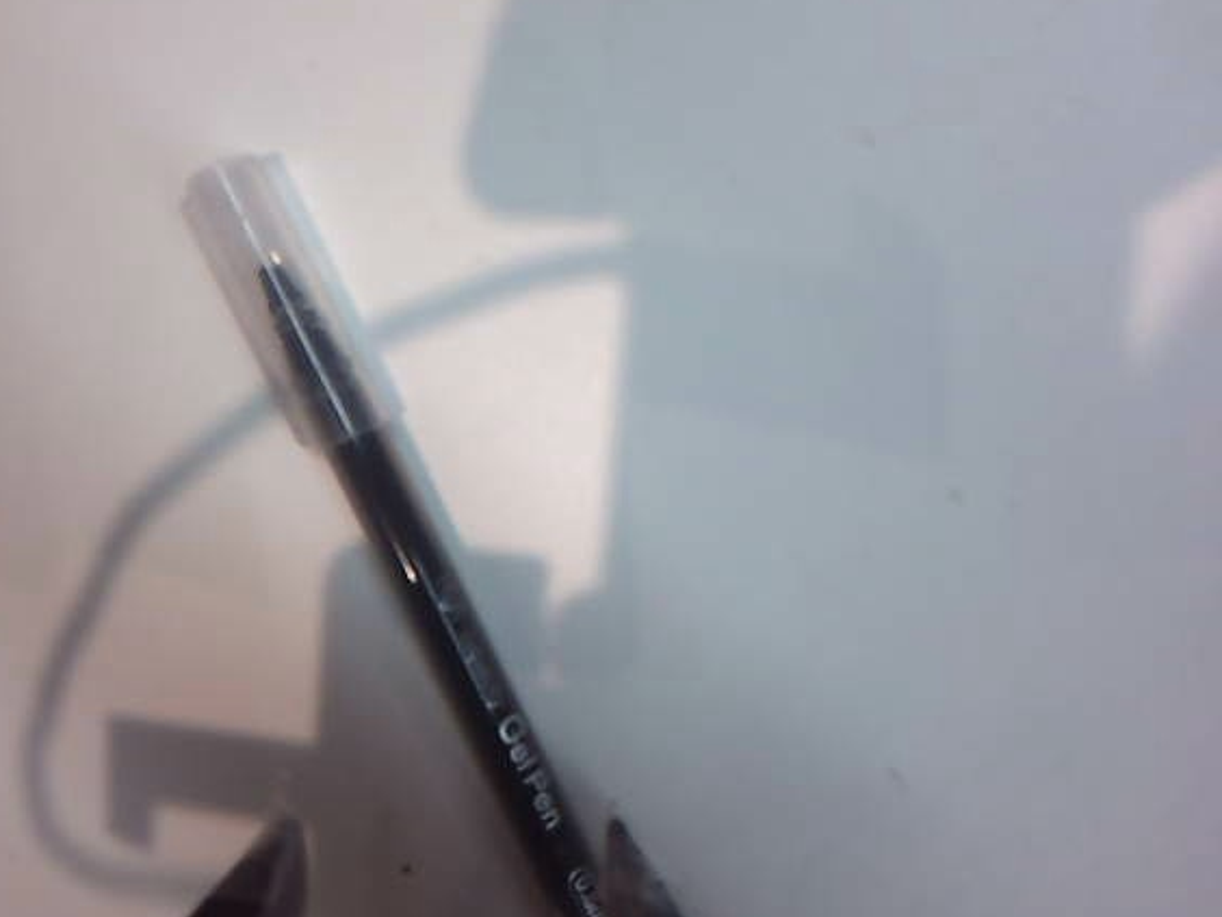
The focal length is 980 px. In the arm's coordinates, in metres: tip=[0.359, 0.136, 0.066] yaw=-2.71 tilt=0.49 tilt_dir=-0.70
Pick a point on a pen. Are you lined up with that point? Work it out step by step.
Pen: pixel (334, 391)
Going straight down, the gripper lands at: (522, 726)
Error right in the image ≈ -0.025 m
Error up in the image ≈ 0.041 m
Image right, in the arm's axes = (cos(yaw), sin(yaw)) = (cos(-2.71), sin(-2.71)) = (-0.908, -0.418)
Image up, in the arm's axes = (-sin(yaw), cos(yaw)) = (0.418, -0.908)
Move = error right * image right + error up * image up = -0.025 * (-0.908, -0.418) + 0.041 * (0.418, -0.908) = (0.040, -0.027) m
Target = tip + move = (0.359, 0.136) + (0.040, -0.027) = (0.399, 0.109) m
Length of the move = sqrt(0.040^2 + (-0.027)^2) = 0.048 m
Lined up (within 0.02 m)? 0.048 >= 0.02, so no
